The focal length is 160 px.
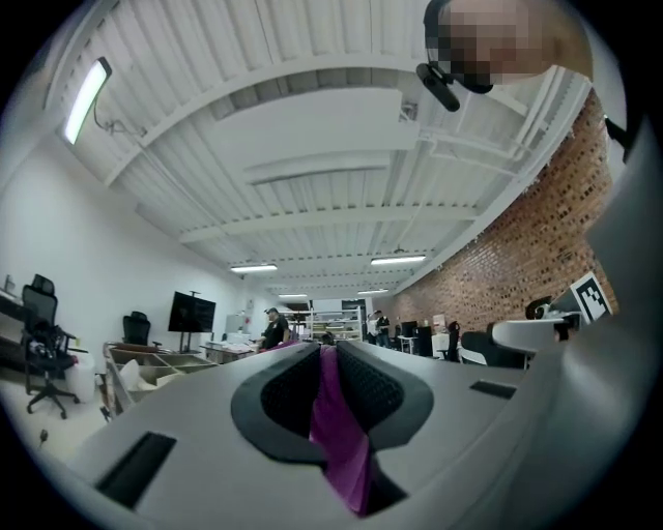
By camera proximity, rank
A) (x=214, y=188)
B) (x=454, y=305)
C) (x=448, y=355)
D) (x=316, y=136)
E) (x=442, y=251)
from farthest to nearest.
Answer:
(x=442, y=251)
(x=454, y=305)
(x=448, y=355)
(x=214, y=188)
(x=316, y=136)

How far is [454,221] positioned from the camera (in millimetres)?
2529

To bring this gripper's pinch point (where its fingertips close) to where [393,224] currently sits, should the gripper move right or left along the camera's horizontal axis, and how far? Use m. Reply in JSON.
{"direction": "right", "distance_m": 1.153}

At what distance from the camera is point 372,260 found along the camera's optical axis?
3280 mm

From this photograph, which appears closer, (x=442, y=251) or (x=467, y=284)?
(x=467, y=284)

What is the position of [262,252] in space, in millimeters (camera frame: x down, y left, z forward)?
(-258, 1668, 3675)

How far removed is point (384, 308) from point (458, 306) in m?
2.449

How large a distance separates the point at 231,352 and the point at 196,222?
2689 millimetres

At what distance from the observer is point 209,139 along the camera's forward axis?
44.22 inches

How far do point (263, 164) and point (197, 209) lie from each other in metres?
1.827

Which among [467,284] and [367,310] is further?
[367,310]

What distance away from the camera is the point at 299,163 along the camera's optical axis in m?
1.298

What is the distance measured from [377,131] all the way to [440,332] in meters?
4.216

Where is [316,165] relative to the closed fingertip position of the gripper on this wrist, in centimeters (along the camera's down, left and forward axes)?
(-96.9, 13.6, 121.1)

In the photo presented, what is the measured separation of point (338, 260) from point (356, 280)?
1168 millimetres

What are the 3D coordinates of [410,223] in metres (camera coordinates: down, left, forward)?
(-0.675, -1.376, 2.451)

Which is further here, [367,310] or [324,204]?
[367,310]

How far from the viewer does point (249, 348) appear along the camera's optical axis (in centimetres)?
302.4

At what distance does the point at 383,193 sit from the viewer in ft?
6.693

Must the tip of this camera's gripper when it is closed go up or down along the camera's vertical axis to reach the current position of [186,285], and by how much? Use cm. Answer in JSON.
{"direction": "down", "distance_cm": 46.7}

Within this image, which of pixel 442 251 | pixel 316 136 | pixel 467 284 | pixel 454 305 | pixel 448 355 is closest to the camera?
pixel 316 136

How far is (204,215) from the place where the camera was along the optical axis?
228.4 cm

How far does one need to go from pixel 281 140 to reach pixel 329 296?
4628 mm

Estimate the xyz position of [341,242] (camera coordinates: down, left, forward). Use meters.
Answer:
(-0.432, -0.244, 3.370)

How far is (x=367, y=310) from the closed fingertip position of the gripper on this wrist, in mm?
5206

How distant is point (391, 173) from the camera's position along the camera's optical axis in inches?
67.48

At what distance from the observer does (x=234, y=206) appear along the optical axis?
7.064ft
